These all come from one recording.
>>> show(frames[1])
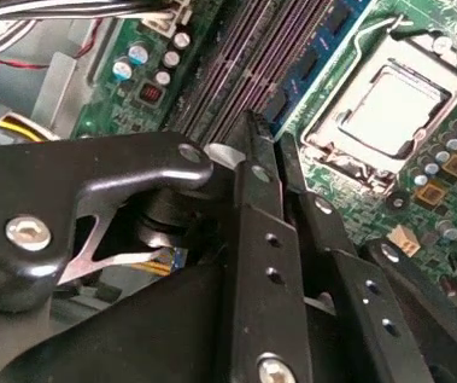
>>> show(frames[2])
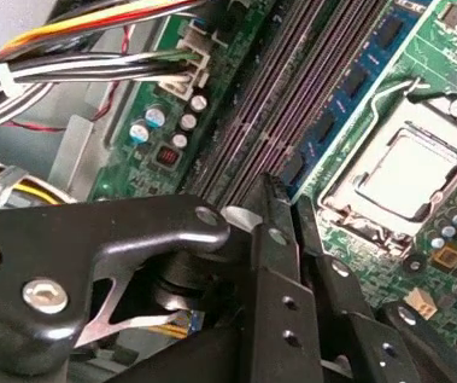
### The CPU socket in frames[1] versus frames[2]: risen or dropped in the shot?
Risen

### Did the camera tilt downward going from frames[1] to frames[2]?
No

